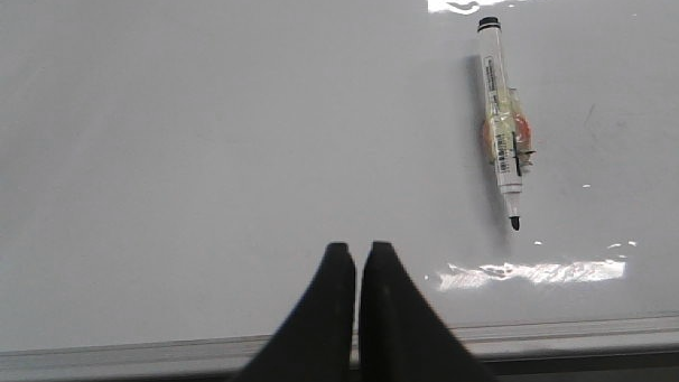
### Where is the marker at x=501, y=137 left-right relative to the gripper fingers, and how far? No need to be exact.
Looks like 90 mm to the right.

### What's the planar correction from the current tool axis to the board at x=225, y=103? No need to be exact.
Move the gripper 89 mm to the left and 49 mm down.

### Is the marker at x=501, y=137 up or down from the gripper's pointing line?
Move the gripper down.

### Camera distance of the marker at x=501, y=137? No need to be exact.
Close to 337 mm.

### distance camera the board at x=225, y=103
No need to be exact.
The board at x=225, y=103 sits about 386 mm away.

